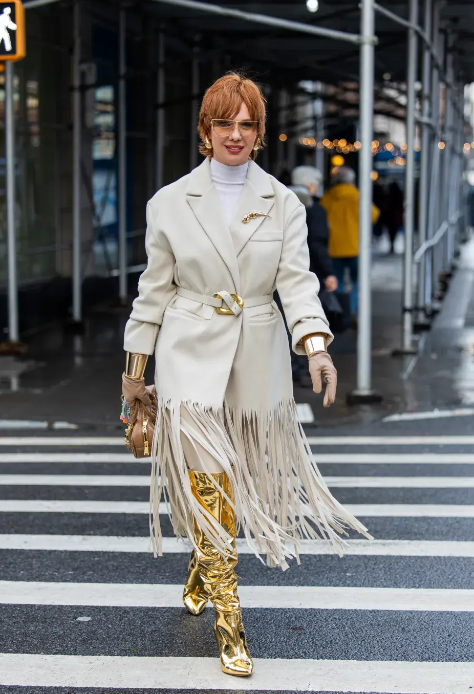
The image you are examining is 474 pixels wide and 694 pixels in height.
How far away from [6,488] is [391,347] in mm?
6847

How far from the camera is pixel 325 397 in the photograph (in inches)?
162

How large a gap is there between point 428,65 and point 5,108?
16.9 feet

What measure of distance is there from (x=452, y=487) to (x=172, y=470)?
318cm

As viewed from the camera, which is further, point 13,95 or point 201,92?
point 201,92

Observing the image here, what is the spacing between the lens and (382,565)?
5.52 meters

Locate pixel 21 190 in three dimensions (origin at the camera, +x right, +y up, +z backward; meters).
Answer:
(-2.71, 1.97, -14.92)

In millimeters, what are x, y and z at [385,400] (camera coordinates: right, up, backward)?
(1257, -457, -10017)

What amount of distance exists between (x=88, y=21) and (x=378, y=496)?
11.3 meters

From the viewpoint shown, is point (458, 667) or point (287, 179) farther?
point (287, 179)

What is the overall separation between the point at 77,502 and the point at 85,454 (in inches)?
55.9

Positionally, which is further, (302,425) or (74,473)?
(302,425)

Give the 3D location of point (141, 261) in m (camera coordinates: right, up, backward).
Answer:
(-1.64, 1.47, -20.37)

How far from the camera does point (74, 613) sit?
15.9ft

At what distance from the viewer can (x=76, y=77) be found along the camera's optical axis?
47.9 feet

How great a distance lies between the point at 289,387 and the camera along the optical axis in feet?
15.0

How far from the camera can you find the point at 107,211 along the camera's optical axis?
18478mm

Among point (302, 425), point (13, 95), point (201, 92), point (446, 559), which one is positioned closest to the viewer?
point (446, 559)

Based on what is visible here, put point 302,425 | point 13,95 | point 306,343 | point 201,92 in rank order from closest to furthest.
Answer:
point 306,343
point 302,425
point 13,95
point 201,92

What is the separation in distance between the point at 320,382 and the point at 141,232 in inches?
654

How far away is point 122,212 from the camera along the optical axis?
16.7 meters

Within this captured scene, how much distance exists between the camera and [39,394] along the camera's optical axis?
10.3 m

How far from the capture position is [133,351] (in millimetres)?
4354
